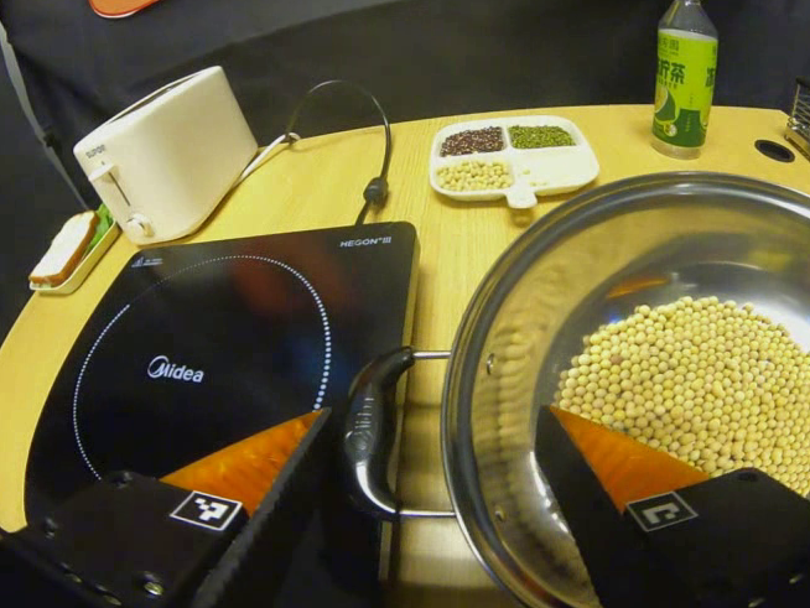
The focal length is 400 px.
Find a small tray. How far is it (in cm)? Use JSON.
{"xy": [553, 171], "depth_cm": 33.3}
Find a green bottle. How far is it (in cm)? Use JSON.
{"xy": [690, 41], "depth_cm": 26.1}
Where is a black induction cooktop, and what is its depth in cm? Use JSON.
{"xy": [238, 326], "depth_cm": 19.9}
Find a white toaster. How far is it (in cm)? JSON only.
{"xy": [167, 155], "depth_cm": 31.4}
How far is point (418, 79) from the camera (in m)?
0.530
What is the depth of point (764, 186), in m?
0.174
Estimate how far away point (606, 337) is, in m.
0.203
